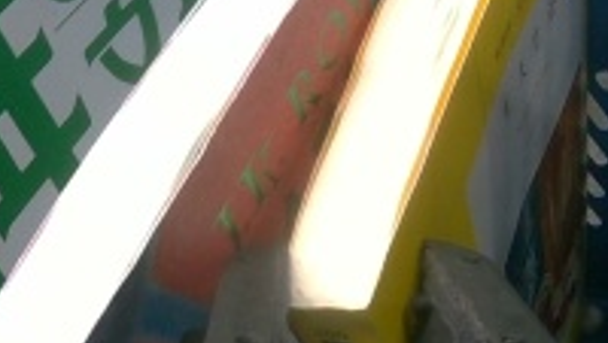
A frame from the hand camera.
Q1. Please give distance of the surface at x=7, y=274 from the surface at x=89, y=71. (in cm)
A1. They're about 5.5 centimetres apart.

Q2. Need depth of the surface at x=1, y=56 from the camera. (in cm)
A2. Its depth is about 14.9 centimetres.

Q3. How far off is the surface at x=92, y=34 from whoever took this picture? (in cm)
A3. Somewhere near 17.0 centimetres.

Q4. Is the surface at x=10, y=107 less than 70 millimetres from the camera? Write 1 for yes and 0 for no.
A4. 0

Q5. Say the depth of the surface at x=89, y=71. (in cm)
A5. Approximately 16.9 centimetres.

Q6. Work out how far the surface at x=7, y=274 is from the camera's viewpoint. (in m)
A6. 0.151 metres, roughly.

